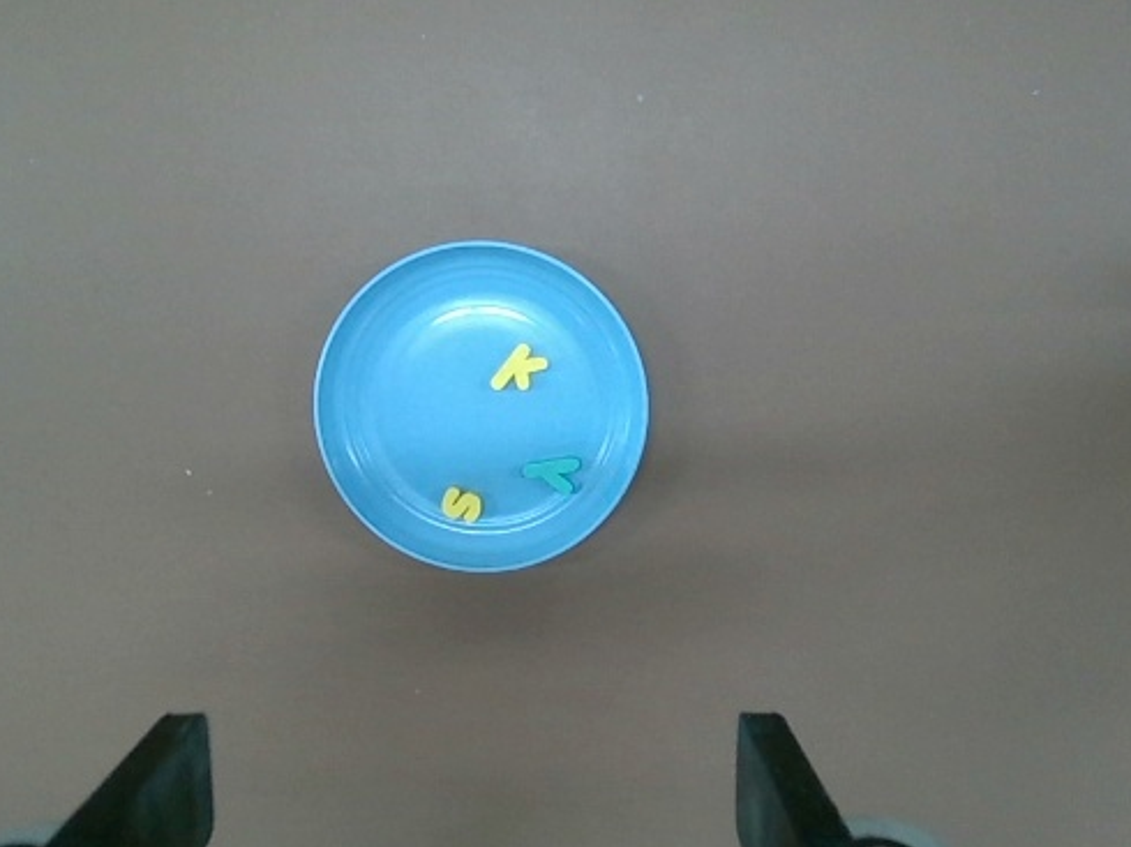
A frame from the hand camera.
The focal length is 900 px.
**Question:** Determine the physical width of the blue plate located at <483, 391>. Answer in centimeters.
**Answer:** approximately 20 cm

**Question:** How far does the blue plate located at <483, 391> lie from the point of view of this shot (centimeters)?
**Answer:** approximately 54 cm

